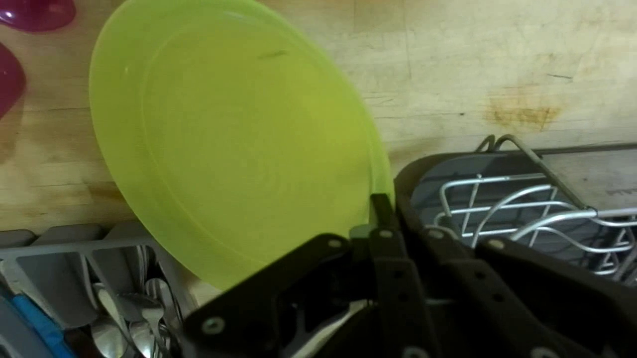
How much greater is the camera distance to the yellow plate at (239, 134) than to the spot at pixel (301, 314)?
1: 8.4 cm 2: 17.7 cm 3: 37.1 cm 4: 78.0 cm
1
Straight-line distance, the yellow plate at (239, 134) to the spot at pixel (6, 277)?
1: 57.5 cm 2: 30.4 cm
2
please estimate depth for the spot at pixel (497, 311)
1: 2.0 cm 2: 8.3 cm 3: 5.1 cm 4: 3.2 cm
2
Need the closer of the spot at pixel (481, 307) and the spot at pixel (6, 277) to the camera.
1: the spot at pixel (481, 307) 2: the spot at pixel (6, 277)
1
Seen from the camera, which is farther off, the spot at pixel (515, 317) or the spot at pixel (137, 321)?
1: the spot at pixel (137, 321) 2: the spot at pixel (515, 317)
1
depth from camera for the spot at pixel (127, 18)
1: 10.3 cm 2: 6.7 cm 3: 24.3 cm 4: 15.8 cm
4
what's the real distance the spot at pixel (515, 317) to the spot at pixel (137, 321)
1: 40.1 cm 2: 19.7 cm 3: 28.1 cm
1
